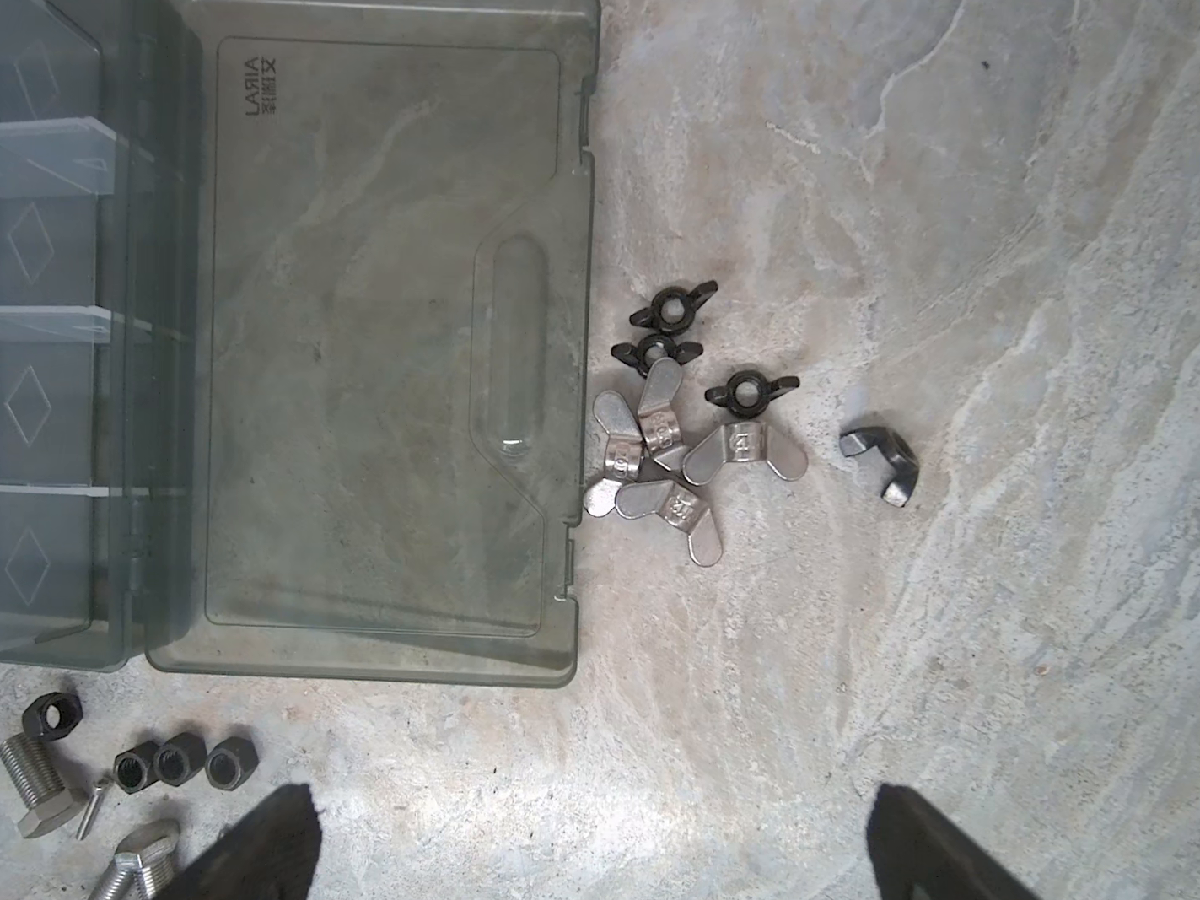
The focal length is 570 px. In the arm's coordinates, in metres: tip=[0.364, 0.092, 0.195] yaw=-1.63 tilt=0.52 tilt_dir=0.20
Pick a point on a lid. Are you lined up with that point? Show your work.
Lid: at (373, 112)
Where the gripper would land: (638, 615)
Offset right in the picture ≈ -0.129 m
Offset up in the picture ≈ 0.234 m
Picture right, in the arm's axes = (cos(yaw), sin(yaw)) = (cos(-1.63), sin(-1.63)) = (-0.059, -0.998)
Picture up, in the arm's axes = (-sin(yaw), cos(yaw)) = (0.998, -0.059)
Move = offset right * picture right + offset up * picture up = -0.129 * (-0.059, -0.998) + 0.234 * (0.998, -0.059) = (0.241, 0.115) m
Goal = tip + move = (0.364, 0.092) + (0.241, 0.115) = (0.605, 0.207) m
Length of the move = sqrt(0.241^2 + 0.115^2) = 0.267 m
Lined up (within 0.02 m)? 0.267 >= 0.02, so no
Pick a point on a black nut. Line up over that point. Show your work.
Black nut: at (57, 703)
Where the gripper would land: (638, 615)
Offset right in the picture ≈ -0.310 m
Offset up in the picture ≈ -0.046 m
Picture right, in the arm's axes = (cos(yaw), sin(yaw)) = (cos(-1.63), sin(-1.63)) = (-0.059, -0.998)
Picture up, in the arm's axes = (-sin(yaw), cos(yaw)) = (0.998, -0.059)
Move = offset right * picture right + offset up * picture up = -0.310 * (-0.059, -0.998) + (-0.046) * (0.998, -0.059) = (-0.028, 0.312) m
Goal = tip + move = (0.364, 0.092) + (-0.028, 0.312) = (0.336, 0.404) m
Length of the move = sqrt((-0.028)^2 + 0.312^2) = 0.313 m
Lined up before the move (within 0.02 m)? 0.313 >= 0.02, so no
